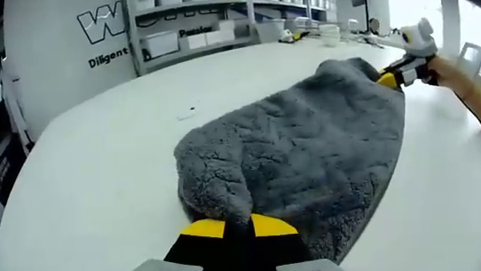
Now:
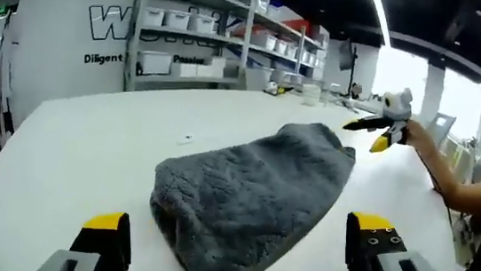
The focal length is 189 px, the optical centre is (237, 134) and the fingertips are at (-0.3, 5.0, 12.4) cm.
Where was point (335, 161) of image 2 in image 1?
[386, 96]
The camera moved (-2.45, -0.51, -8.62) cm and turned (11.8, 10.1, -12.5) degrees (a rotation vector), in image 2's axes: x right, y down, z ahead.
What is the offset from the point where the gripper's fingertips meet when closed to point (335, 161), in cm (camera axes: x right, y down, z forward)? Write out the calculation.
Match in image 1: (386, 96)
Lens distortion: too large to triangulate
Depth by eye ≈ 29.6 cm
Right of the camera ≈ 17.2 cm
Down from the camera ≈ 4.7 cm
From the fingertips = (right, down, depth) - fingertips = (17.2, 4.7, 29.6) - (-0.3, 5.0, 12.4) = (17.5, -0.3, 17.2) cm
Between the fingers? no
